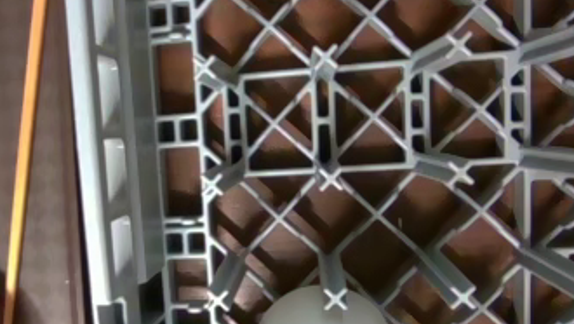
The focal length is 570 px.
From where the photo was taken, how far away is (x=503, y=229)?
0.331 metres

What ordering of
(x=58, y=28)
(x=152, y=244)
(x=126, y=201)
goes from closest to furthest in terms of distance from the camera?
(x=126, y=201), (x=152, y=244), (x=58, y=28)

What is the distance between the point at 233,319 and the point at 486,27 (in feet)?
0.721

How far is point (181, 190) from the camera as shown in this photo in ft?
1.132

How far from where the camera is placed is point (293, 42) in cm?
33.0

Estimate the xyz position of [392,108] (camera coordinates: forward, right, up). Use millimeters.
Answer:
(335, 57, 29)

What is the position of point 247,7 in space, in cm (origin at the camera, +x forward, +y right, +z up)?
(32.9, -2.4, 8.7)

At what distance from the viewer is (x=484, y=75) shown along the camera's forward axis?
0.333m

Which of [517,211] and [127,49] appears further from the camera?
[517,211]

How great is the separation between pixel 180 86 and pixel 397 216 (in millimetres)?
149

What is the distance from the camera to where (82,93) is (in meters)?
0.248

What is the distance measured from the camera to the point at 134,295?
287mm

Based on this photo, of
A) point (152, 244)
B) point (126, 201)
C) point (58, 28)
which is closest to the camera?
point (126, 201)

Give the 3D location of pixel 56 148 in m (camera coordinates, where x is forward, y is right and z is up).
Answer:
(0.347, -0.148, 0.009)

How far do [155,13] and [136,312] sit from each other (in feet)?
0.575

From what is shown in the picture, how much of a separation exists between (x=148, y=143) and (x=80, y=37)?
88 millimetres

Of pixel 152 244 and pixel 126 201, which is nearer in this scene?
pixel 126 201

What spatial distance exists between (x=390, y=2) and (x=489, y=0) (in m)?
0.050

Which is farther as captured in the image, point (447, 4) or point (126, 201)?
point (447, 4)

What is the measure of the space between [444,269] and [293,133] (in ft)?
0.360

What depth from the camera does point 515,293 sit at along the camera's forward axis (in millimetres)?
336

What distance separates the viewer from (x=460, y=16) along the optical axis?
335mm

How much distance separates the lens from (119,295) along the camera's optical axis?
265 millimetres
